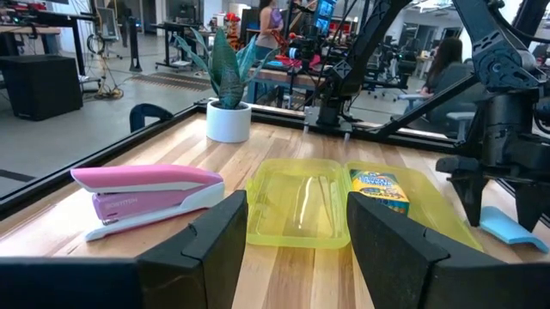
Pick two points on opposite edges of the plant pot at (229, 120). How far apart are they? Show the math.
Actual span ≈ 9.7 cm
Opposite edges: (206, 119), (250, 123)
Span in the image = √((250 − 206)² + (123 − 119)²) = 44 px
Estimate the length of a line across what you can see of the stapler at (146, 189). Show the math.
Actual span ≈ 14.4 cm
Opposite edges: (93, 202), (217, 174)
Span in the image = √((217 − 93)² + (202 − 174)²) = 127 px
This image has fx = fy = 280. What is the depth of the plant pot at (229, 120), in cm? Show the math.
Distance = focal length × actual span ÷ span in the image = 280 × 9.7 ÷ 44 = 61.7 cm
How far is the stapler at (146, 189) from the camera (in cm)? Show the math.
Distance = focal length × actual span ÷ span in the image = 280 × 14.4 ÷ 127 = 31.7 cm
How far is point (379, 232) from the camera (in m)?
0.080
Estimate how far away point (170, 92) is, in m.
4.096
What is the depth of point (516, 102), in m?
0.369
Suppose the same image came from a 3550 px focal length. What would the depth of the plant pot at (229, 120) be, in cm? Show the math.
Distance = focal length × actual span ÷ span in the image = 3550 × 9.7 ÷ 44 = 782.6 cm
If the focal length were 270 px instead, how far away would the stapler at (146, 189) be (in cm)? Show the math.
Distance = focal length × actual span ÷ span in the image = 270 × 14.4 ÷ 127 = 30.6 cm
